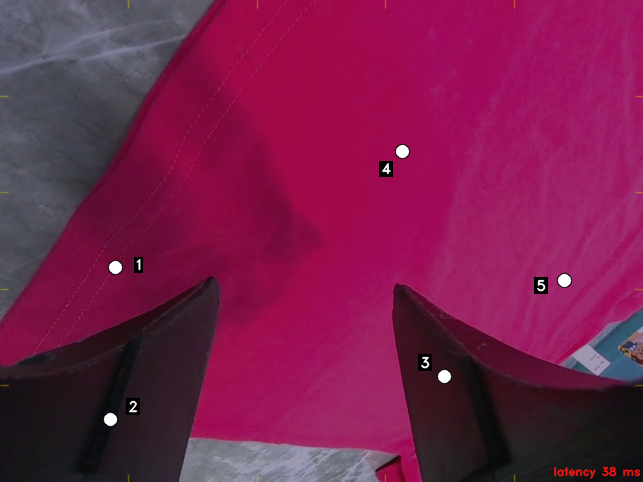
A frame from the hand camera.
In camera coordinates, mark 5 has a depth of 387 millimetres.
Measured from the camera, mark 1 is 151 millimetres away.
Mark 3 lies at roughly 88 millimetres from the camera.
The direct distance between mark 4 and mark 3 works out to 127 millimetres.
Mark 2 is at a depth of 75 millimetres.
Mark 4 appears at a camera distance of 191 millimetres.
